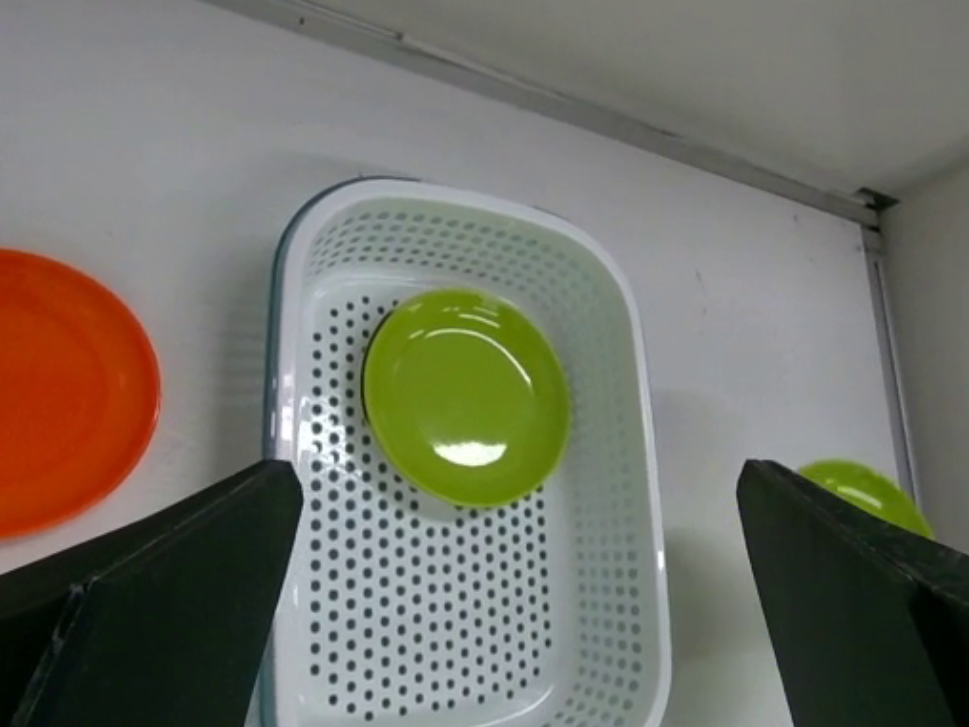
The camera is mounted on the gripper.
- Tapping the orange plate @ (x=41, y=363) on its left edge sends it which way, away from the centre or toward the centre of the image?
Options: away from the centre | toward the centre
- toward the centre
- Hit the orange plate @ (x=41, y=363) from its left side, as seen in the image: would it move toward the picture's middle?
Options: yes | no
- yes
